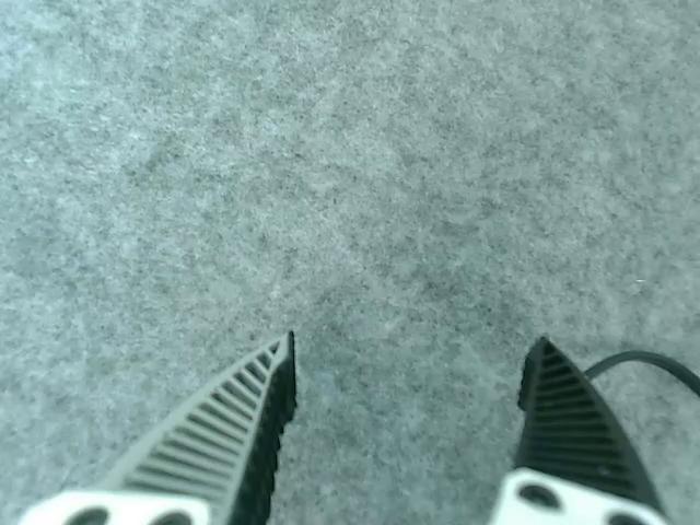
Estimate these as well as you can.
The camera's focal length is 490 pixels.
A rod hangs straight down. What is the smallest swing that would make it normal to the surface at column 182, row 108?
0 deg.

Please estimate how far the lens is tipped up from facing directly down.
16 deg.

